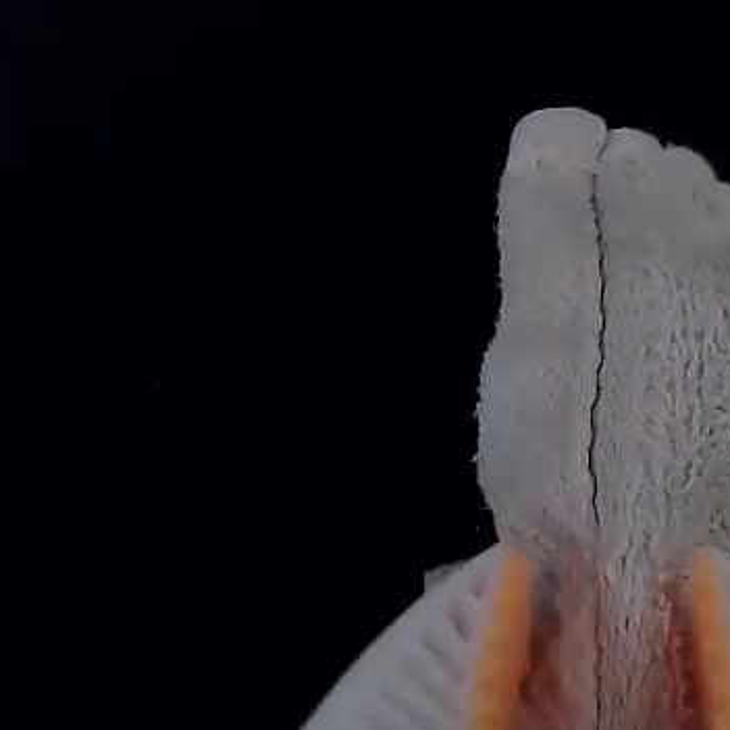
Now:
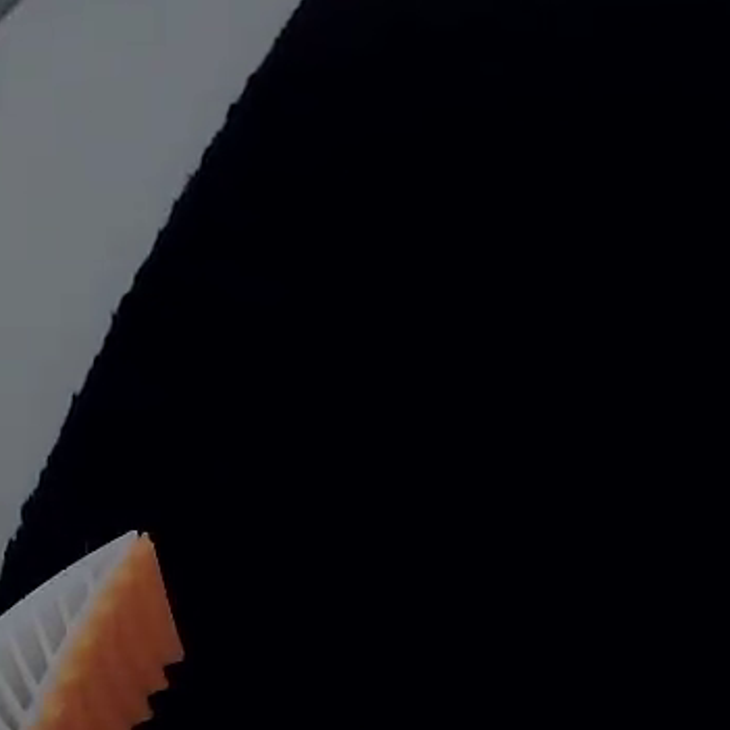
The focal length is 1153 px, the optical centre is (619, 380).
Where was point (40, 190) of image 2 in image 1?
out of view
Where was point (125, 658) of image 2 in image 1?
on the gripper
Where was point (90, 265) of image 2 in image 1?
out of view
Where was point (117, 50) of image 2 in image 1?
out of view
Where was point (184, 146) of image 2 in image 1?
out of view
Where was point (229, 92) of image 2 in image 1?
out of view
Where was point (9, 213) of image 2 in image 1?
out of view
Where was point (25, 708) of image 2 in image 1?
on the gripper
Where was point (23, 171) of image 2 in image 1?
out of view
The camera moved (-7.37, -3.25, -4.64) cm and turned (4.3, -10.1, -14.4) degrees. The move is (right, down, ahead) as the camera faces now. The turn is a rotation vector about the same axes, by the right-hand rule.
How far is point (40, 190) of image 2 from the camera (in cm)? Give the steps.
Same point in image 1: out of view, so can't triangulate
Estimated depth: about 39.7 cm
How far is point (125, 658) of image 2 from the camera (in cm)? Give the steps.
Same point in image 1: it moves with the camera, so can't triangulate
Estimated depth: about 10.7 cm
